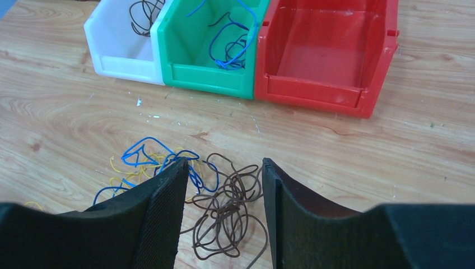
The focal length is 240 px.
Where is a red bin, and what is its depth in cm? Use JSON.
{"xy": [327, 45], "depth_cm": 30.9}
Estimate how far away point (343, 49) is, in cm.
30.1
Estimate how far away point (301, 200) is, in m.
0.081
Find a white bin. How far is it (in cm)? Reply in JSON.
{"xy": [124, 51], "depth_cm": 37.5}
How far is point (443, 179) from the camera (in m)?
0.221
